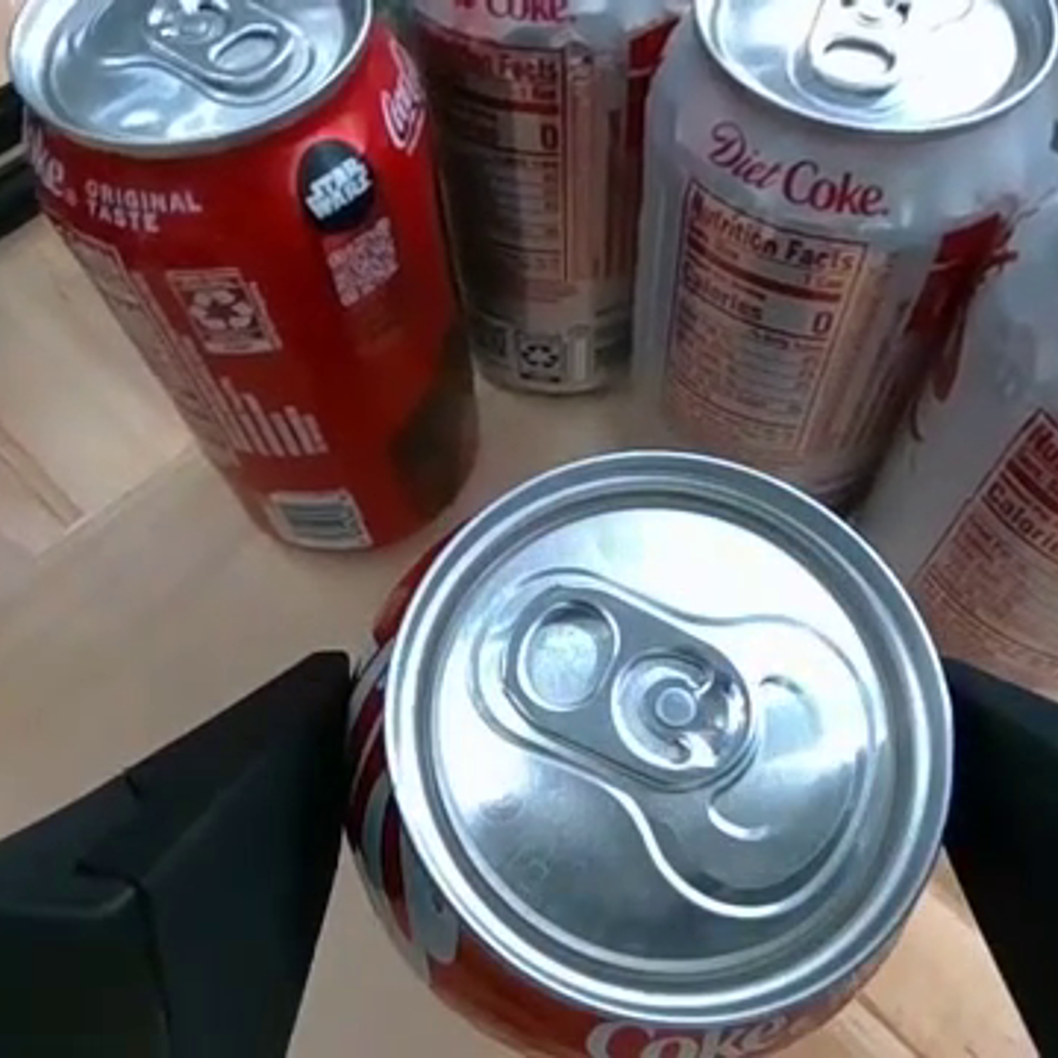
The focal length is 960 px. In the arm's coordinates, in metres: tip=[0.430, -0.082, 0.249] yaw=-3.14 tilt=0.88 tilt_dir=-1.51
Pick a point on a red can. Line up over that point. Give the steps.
Red can: at (636, 747)
Going straight down, the gripper lands at: (660, 689)
Offset right in the image ~ -0.003 m
Offset up in the image ~ -0.012 m
Image right, in the arm's axes = (cos(yaw), sin(yaw)) = (cos(-3.14), sin(-3.14)) = (-1.000, -0.002)
Image up, in the arm's axes = (-sin(yaw), cos(yaw)) = (0.002, -1.000)
Move = offset right * image right + offset up * image up = -0.003 * (-1.000, -0.002) + (-0.012) * (0.002, -1.000) = (0.003, 0.012) m
Goal = tip + move = (0.430, -0.082) + (0.003, 0.012) = (0.433, -0.070) m
Distance to move = sqrt(0.003**2 + 0.012**2) = 0.012 m
Lined up to begin with (within 0.02 m)? 0.012 < 0.02, so yes
